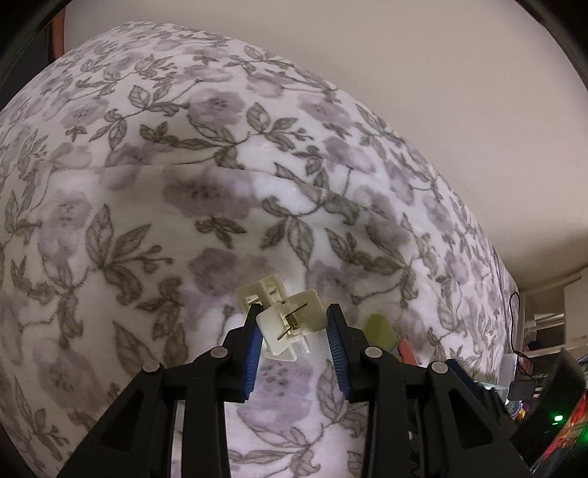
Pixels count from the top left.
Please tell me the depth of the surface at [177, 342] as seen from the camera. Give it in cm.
12.6 centimetres, roughly.
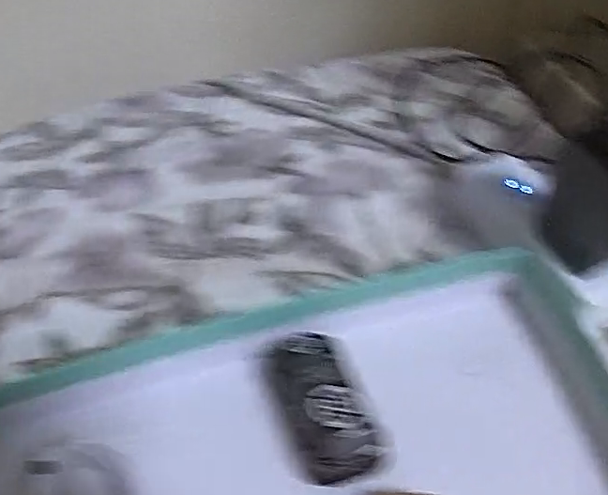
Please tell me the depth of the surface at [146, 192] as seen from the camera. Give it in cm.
37.4 centimetres, roughly.
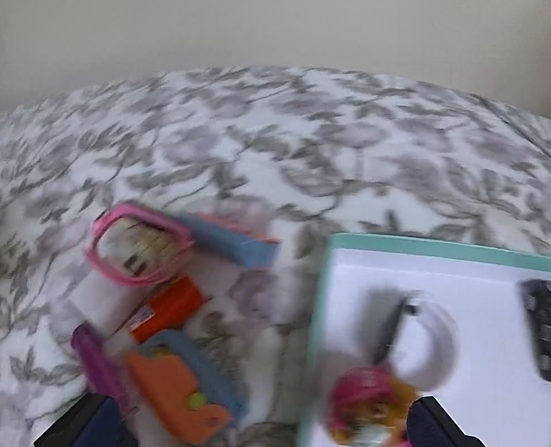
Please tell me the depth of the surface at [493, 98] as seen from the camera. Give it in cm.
39.9 centimetres, roughly.
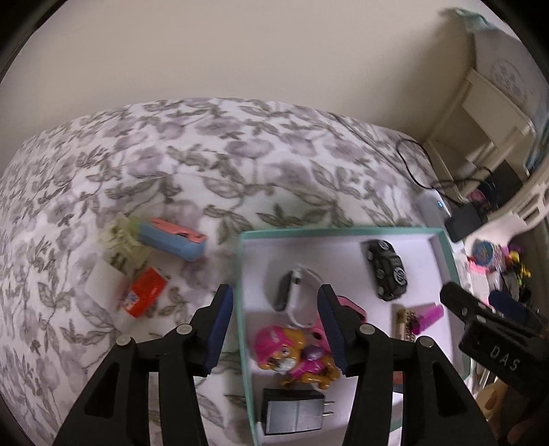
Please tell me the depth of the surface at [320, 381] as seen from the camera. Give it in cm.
14.3 centimetres, roughly.
